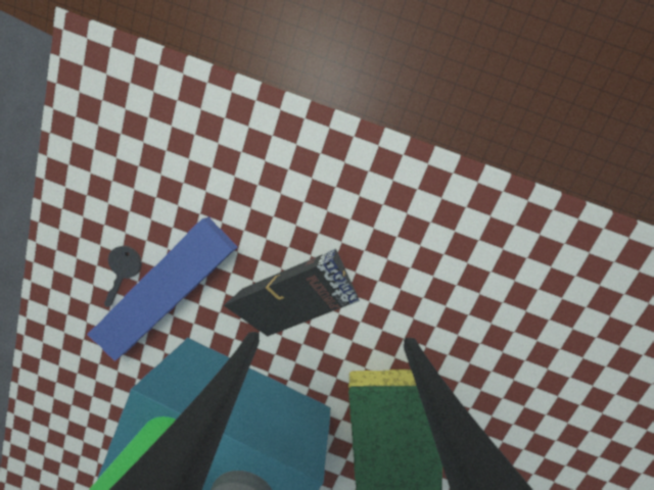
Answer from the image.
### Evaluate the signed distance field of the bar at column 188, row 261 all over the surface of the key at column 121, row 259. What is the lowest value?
about 0.5 centimeters

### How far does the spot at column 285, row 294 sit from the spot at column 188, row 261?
about 8.5 centimeters

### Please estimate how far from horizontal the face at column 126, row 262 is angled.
about 0°

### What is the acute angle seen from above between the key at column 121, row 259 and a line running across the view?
about 69°

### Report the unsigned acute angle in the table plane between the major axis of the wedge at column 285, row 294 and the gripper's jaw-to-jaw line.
about 26°

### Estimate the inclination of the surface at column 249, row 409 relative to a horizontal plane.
about 90°

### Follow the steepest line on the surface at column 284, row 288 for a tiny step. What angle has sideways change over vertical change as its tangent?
about 53°

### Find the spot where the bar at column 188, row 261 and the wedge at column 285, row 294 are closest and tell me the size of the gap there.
about 2.7 centimeters

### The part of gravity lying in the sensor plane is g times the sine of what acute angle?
about 13°

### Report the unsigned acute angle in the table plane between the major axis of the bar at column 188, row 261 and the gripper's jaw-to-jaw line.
about 43°

